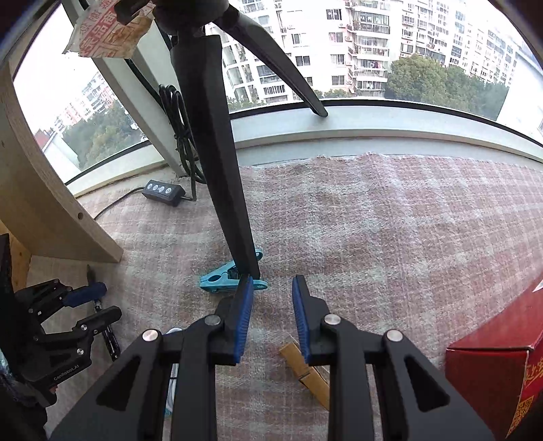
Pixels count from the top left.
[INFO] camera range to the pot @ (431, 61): Pot not visible.
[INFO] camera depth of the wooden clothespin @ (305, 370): 4 in.
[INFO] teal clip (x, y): (220, 278)
